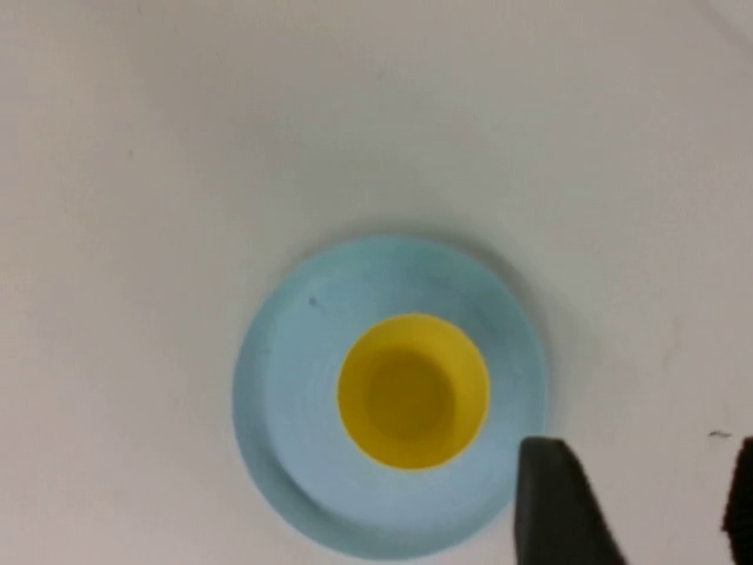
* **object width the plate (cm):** 17.8
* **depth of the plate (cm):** 43.0
